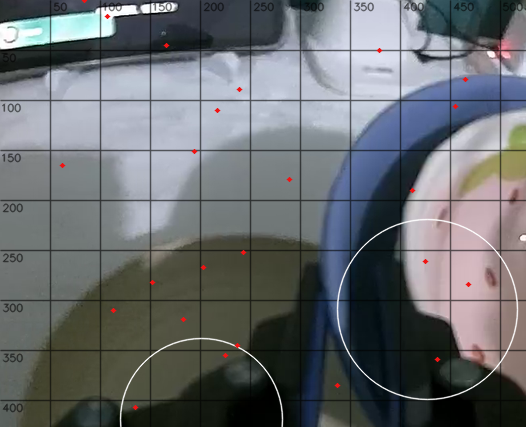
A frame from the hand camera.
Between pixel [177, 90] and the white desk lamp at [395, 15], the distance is 0.19 m.
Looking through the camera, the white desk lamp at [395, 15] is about 0.38 m away.
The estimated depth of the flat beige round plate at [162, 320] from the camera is 0.20 m.
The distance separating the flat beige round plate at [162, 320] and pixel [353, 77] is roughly 0.27 m.
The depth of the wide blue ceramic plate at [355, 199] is 0.14 m.
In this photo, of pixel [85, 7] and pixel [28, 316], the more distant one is pixel [85, 7].
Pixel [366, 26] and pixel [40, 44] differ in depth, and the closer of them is pixel [40, 44].
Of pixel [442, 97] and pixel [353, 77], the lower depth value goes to pixel [442, 97].
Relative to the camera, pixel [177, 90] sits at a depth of 0.35 m.
